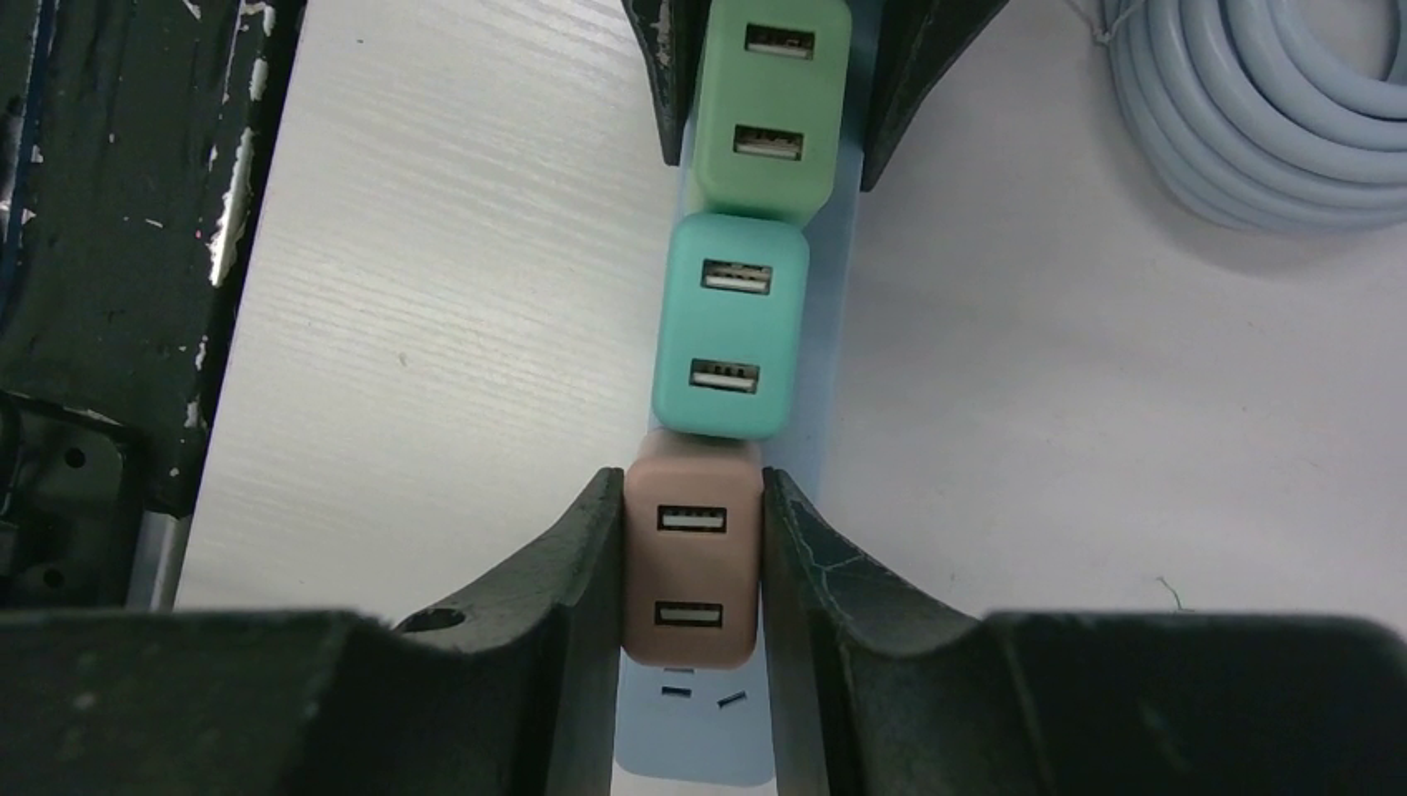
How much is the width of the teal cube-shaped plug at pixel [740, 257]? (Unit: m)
0.025 meters
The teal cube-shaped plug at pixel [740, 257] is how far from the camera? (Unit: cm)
12.8 centimeters
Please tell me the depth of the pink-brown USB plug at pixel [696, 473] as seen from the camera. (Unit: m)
0.125 meters
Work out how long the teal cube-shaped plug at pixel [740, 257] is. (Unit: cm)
3.9 centimeters
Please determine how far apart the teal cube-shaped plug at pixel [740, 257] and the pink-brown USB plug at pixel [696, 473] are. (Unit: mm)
39 millimeters
